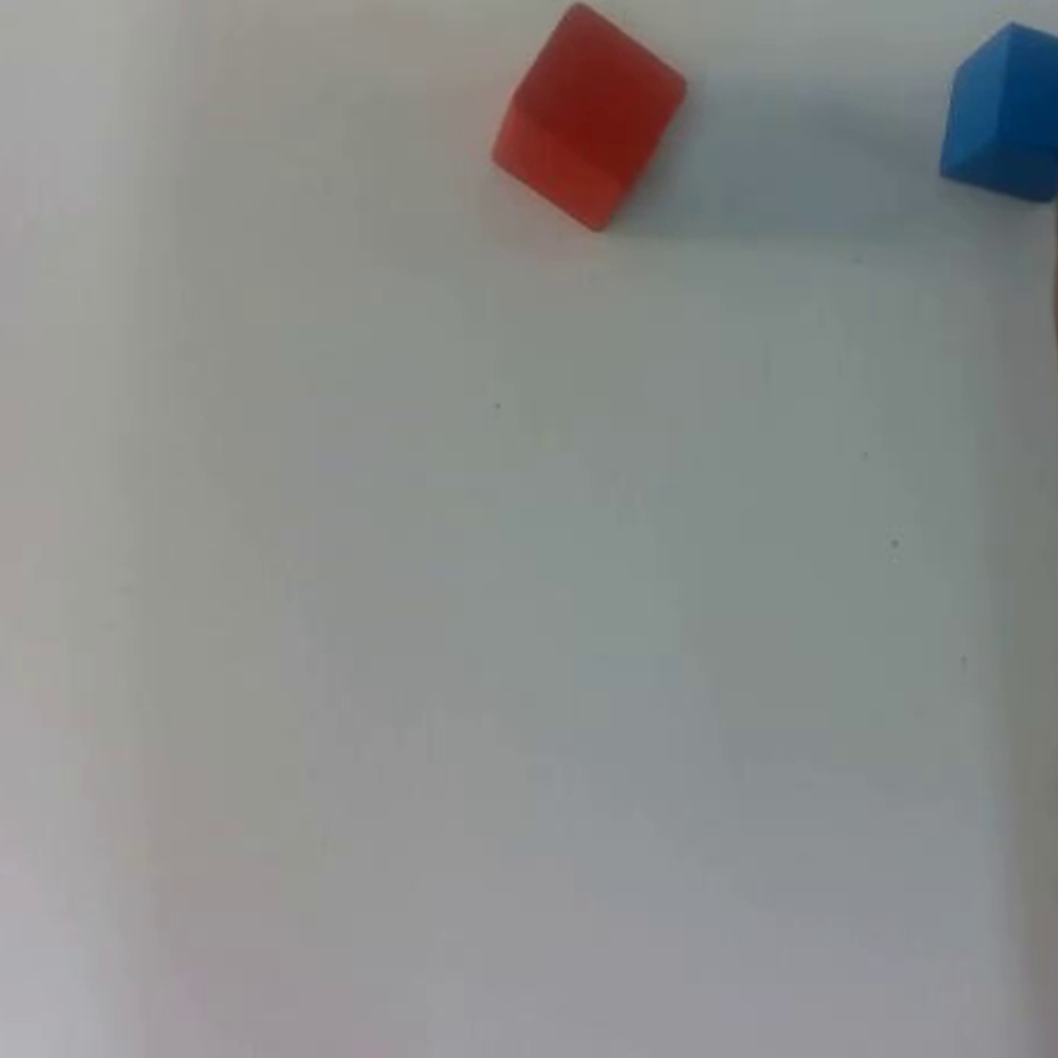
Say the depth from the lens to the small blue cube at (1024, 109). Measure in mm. Looks like 327 mm.
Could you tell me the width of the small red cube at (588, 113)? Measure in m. I'd estimate 0.030 m.
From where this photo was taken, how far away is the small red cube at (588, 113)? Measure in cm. Maybe 29.2 cm.
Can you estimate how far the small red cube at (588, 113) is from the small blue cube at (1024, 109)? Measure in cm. approx 10.4 cm
